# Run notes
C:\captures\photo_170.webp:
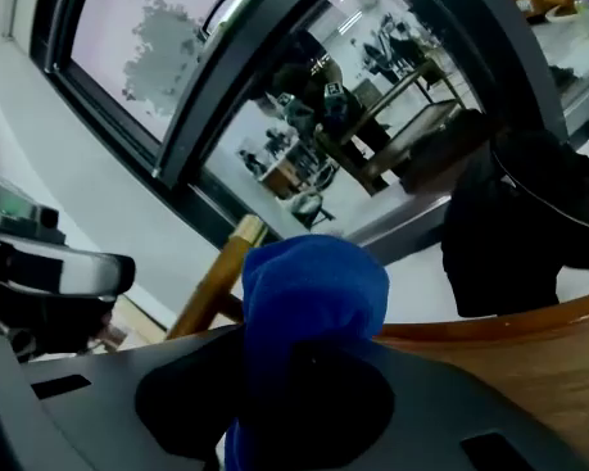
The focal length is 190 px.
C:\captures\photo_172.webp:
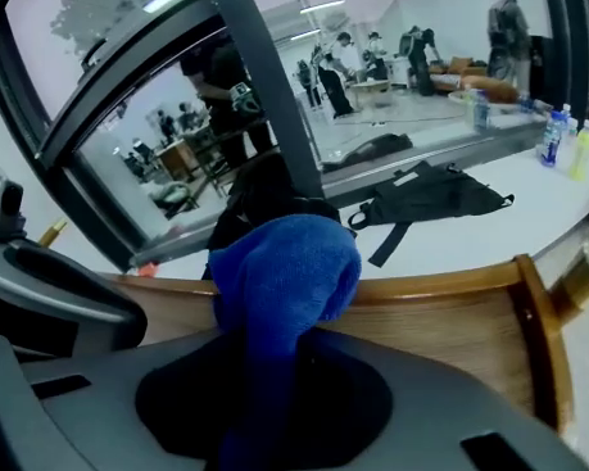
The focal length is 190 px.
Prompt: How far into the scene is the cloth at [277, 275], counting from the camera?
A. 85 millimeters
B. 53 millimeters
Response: A

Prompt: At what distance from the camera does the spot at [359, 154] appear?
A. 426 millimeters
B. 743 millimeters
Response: B

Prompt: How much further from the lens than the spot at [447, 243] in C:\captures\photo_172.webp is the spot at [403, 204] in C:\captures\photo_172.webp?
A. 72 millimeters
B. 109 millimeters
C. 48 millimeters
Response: A

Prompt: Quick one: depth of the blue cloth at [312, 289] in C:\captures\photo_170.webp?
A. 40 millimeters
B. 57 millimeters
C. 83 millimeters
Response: C

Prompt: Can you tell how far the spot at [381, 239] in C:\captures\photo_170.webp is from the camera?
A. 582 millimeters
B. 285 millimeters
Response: A

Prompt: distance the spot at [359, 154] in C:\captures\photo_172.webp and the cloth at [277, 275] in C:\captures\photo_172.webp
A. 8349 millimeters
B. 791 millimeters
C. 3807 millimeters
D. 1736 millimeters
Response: B

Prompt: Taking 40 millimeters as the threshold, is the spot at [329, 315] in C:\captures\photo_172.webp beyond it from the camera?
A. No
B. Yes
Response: B

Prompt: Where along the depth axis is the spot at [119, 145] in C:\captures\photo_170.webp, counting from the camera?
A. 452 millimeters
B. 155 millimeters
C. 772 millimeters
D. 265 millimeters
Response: A

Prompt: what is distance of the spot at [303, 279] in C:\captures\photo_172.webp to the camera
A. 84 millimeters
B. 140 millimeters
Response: A

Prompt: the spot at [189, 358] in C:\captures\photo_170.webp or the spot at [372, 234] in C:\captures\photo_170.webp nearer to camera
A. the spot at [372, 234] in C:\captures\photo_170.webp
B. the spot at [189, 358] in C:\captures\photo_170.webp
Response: B

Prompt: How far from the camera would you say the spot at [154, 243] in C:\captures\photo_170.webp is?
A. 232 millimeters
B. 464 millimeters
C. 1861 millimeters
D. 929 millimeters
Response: B

